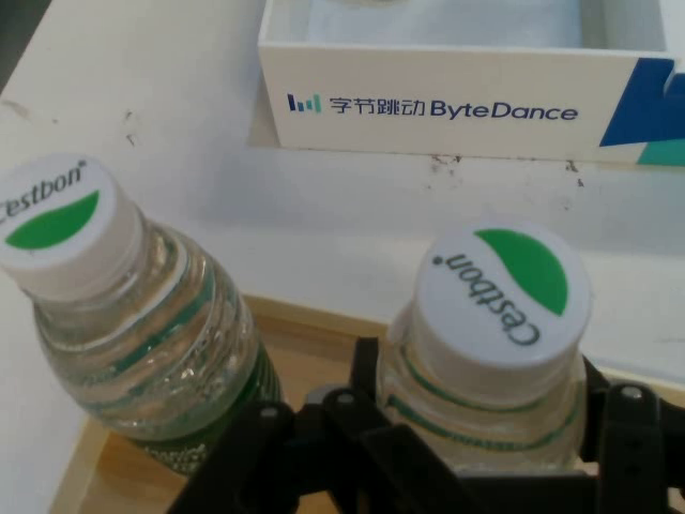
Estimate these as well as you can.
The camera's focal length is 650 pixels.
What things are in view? Two bottles, a white box, a wooden tray, a black gripper and a white table
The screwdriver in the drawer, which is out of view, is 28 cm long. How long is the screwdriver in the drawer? The screwdriver in the drawer is 28 cm long.
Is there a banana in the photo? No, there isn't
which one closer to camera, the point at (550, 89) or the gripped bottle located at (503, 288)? The gripped bottle located at (503, 288), I think.
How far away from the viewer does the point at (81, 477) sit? Looks like 0.304 metres.
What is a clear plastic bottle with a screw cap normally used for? Holding drinks
